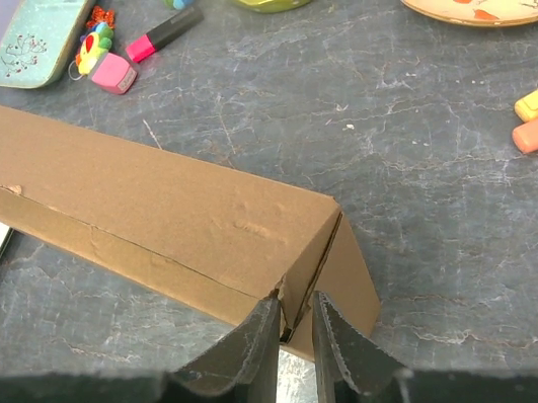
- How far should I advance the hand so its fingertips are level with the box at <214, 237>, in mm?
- 26 mm
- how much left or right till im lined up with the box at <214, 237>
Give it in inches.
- 1.3 in left
